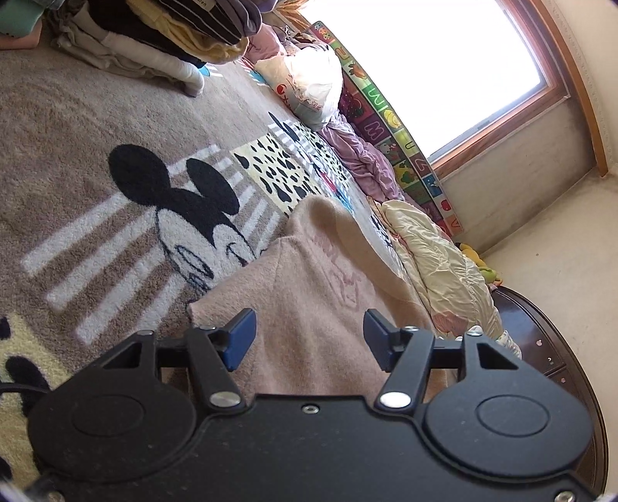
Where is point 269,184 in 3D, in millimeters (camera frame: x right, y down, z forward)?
(-61, -95, 411)

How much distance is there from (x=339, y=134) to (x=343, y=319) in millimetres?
1111

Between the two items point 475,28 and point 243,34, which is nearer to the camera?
point 243,34

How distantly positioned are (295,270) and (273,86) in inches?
36.26

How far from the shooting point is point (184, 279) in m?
0.183

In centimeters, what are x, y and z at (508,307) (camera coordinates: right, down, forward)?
(117.4, 34.8, 138.1)

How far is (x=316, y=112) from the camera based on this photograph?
984 millimetres

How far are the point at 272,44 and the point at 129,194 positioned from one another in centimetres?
115.9

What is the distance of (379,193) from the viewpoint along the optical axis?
137.5cm

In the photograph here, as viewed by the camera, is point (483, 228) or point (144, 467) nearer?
point (144, 467)

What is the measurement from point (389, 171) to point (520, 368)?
150.5 centimetres

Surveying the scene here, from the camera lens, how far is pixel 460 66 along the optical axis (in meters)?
1.453

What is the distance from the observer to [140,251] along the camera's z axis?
6.36 inches

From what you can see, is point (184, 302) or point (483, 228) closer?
point (184, 302)

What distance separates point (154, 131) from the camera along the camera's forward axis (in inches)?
9.32

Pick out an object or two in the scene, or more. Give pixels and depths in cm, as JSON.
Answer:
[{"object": "beige fleece garment", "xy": [317, 301], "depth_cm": 28.8}, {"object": "Mickey Mouse blanket", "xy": [96, 161], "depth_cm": 15.6}, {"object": "colourful alphabet mat", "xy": [390, 124], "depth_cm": 157.8}, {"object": "cream duvet", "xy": [437, 266], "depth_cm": 105.7}, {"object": "white pillow", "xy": [309, 84], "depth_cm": 95.1}, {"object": "purple sheet", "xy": [358, 161], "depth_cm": 132.0}]

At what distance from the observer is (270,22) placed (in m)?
1.333

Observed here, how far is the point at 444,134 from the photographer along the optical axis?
172.3 cm
